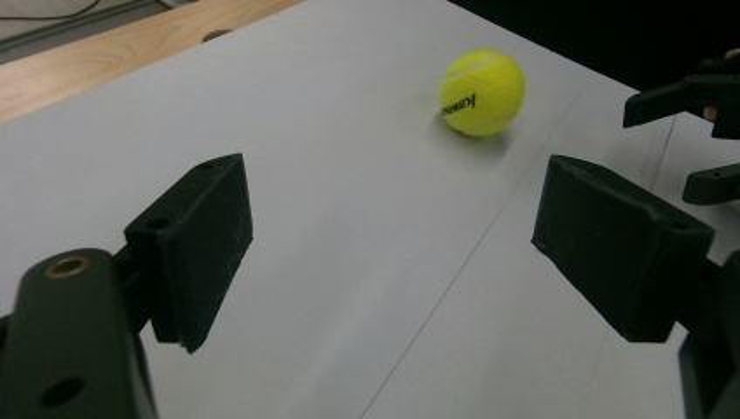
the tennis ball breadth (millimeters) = 62
